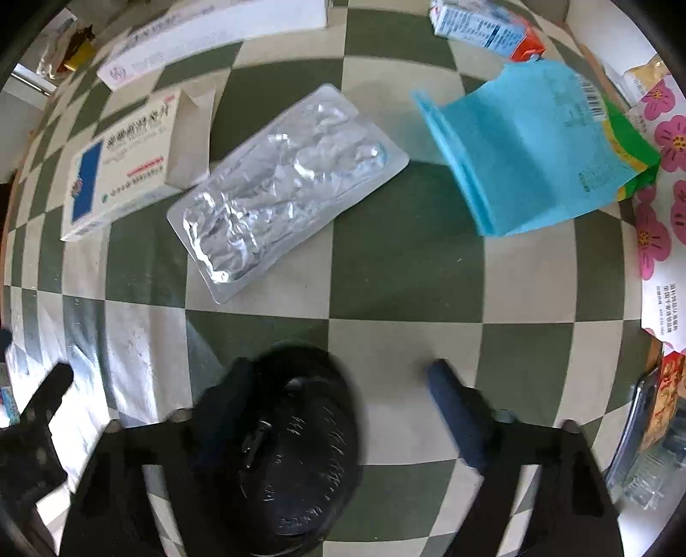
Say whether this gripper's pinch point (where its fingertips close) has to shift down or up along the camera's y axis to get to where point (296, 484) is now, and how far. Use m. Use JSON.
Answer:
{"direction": "down", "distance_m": 0.037}

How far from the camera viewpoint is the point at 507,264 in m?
0.120

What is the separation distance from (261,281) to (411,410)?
0.098m

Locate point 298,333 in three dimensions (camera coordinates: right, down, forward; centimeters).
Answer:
(-2.0, 2.1, 12.3)

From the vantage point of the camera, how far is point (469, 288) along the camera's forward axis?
4.74 inches

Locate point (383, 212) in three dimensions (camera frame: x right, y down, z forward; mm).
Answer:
(20, -36, 120)

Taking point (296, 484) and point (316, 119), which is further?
point (316, 119)

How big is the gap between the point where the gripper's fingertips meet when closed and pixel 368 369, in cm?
1.4

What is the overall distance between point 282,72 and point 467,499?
304 millimetres

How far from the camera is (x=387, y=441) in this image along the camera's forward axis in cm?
12.3

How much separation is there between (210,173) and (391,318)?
0.120m

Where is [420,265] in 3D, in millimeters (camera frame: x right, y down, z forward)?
(37, -11, 121)

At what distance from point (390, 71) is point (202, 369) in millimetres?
202

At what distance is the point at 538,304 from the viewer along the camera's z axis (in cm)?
12.0

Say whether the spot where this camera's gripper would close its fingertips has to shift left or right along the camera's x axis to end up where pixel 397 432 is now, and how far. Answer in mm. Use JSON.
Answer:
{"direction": "right", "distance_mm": 28}

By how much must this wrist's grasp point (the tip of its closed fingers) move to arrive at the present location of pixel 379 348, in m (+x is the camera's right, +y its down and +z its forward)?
(0.017, -0.008, -0.007)

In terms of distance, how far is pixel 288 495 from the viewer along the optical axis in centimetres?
7.6

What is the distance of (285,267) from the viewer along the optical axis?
12.0cm

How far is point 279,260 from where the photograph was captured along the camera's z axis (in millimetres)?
120

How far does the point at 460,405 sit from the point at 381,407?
0.051 m

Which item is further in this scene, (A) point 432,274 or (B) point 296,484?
(A) point 432,274

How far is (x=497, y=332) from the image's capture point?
12.1 centimetres

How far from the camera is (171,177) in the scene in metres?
0.110

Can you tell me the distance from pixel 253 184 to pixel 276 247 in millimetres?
33
